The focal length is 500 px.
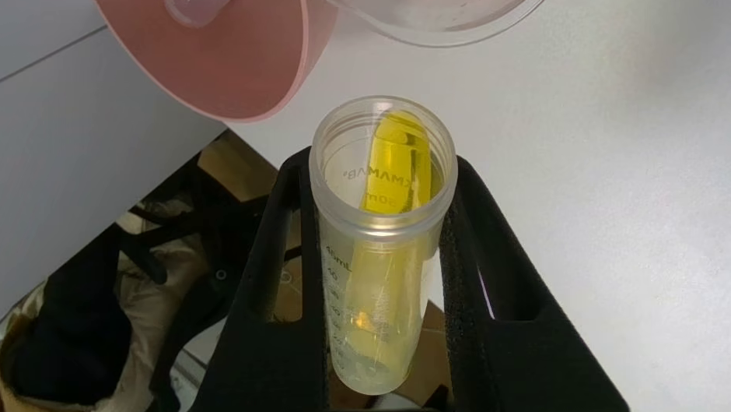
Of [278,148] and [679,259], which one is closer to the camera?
[679,259]

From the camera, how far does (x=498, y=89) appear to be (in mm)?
273

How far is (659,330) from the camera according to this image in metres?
0.317

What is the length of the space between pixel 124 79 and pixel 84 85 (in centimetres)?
5.7

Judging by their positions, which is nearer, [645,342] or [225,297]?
[645,342]

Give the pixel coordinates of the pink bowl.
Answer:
[232,56]

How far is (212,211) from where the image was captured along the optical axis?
3.524 ft

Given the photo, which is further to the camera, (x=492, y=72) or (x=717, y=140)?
(x=492, y=72)

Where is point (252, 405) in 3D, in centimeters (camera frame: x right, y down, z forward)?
(-1.5, 2.7, 6.8)

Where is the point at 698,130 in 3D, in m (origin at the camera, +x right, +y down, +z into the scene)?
(0.149, -0.034, 0.231)

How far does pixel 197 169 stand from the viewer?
1121mm

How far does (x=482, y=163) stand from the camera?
30.9cm

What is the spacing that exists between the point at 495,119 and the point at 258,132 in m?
0.203

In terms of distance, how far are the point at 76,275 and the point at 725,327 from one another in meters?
0.926

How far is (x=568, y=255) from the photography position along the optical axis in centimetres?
31.8

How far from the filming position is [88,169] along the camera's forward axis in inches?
22.47

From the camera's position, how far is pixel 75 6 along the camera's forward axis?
368mm
